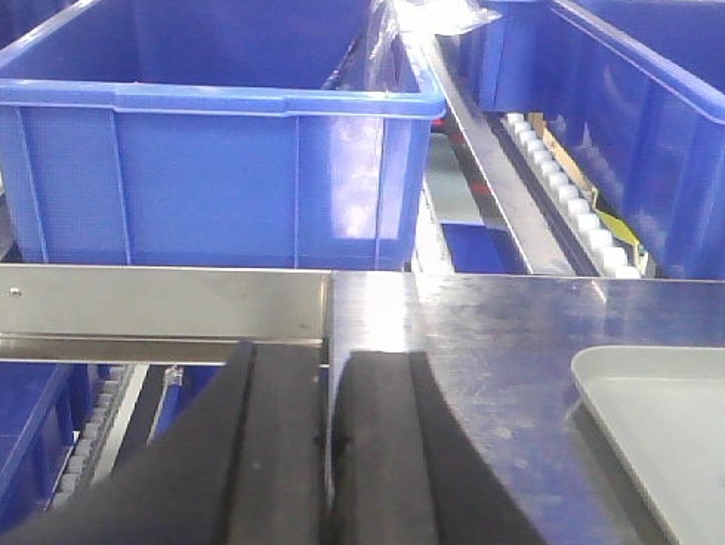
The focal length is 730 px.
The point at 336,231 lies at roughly 22.8 in from the camera.
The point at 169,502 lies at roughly 2.9 in from the camera.
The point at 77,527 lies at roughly 2.7 in from the camera.
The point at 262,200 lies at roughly 22.0 in from the camera.
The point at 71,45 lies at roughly 27.1 in from the camera.
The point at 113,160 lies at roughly 20.9 in from the camera.
